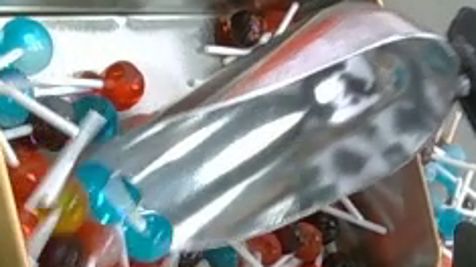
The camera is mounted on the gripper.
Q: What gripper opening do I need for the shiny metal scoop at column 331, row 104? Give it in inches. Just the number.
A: 1.9
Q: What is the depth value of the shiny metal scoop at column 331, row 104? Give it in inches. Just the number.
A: 8.5
